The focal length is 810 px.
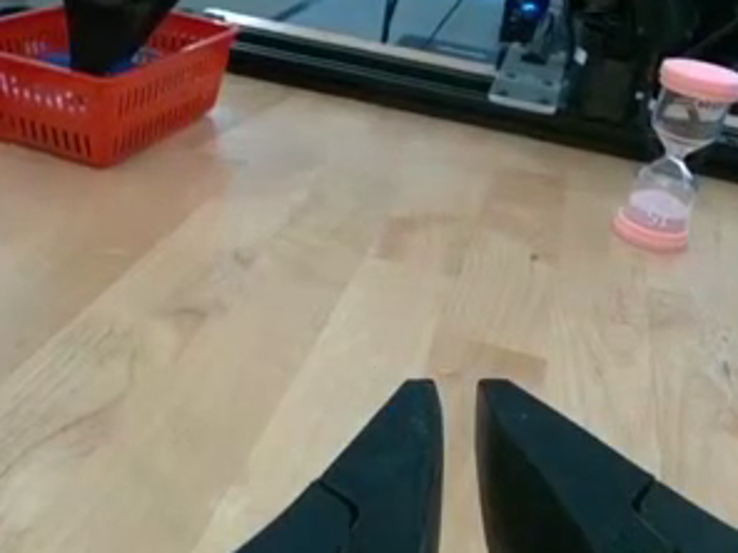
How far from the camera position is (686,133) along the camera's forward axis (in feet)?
1.41

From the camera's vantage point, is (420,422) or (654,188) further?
(654,188)

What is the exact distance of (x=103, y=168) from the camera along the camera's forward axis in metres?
0.45

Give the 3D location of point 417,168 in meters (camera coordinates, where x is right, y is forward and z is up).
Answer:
(0.031, 0.510, 0.069)

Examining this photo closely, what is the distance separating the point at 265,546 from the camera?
63 millimetres

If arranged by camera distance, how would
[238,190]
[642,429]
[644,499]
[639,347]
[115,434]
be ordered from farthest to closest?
[238,190]
[639,347]
[642,429]
[115,434]
[644,499]

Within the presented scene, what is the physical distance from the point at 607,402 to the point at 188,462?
0.545ft

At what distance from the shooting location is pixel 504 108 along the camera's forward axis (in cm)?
58.6

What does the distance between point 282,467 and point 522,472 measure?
0.20 m

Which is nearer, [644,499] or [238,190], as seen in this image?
[644,499]

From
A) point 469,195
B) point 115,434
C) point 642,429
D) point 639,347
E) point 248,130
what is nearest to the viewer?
point 115,434

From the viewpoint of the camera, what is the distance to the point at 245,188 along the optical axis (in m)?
0.45

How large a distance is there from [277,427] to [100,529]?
0.233 feet

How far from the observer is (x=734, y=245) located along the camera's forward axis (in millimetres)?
471

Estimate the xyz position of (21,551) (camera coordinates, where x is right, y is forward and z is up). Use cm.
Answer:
(-9.8, 22.9, -7.8)

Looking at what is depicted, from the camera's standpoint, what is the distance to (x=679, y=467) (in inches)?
11.71

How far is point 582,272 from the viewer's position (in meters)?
0.42

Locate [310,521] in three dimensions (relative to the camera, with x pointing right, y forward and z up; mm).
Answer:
(-5, 67, -20)

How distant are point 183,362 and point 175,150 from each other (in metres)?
0.21

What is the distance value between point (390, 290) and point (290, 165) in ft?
0.47

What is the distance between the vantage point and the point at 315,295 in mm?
366

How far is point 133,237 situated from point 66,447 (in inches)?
5.68

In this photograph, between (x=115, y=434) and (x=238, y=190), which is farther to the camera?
(x=238, y=190)
